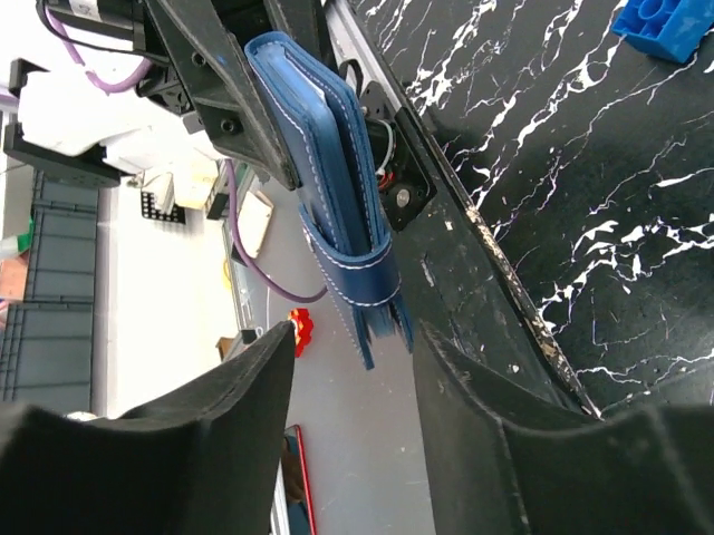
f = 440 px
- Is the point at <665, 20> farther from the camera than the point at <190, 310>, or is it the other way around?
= point at <190, 310>
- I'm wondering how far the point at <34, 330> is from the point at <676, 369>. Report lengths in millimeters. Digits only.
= 2430
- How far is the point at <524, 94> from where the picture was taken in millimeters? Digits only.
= 361
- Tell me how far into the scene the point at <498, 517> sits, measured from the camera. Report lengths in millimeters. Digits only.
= 67
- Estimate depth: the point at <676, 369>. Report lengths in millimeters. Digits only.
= 258
